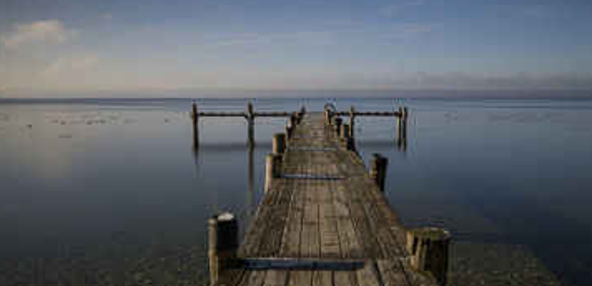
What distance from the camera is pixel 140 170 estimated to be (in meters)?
21.8

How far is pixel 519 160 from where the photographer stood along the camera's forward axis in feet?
77.3

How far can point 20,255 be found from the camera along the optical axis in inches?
397

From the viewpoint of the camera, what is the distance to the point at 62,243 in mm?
10899

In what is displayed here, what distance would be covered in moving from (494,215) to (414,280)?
9858 mm

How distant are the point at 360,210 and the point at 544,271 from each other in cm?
479

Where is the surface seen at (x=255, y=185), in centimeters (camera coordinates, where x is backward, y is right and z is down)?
(-1828, -180, 203)

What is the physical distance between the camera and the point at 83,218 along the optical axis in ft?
43.2

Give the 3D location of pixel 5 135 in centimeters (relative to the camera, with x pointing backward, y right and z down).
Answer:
(-3796, -2618, -57)

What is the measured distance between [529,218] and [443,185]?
543 cm

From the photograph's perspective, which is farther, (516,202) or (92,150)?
(92,150)

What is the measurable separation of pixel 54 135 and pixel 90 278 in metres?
34.8

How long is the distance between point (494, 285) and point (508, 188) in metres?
10.5

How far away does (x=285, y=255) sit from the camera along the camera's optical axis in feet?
18.0

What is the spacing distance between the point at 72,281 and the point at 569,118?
7341cm

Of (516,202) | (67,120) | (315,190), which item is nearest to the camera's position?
(315,190)

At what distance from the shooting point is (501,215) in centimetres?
1269

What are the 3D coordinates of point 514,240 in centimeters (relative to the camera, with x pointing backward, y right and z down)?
(-1030, 622, 277)

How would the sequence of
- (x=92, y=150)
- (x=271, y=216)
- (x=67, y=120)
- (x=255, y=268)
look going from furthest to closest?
(x=67, y=120), (x=92, y=150), (x=271, y=216), (x=255, y=268)

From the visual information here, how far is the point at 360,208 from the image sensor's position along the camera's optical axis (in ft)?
24.9

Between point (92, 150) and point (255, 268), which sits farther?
point (92, 150)

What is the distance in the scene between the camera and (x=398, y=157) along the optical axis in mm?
26163

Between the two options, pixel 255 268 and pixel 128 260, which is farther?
pixel 128 260
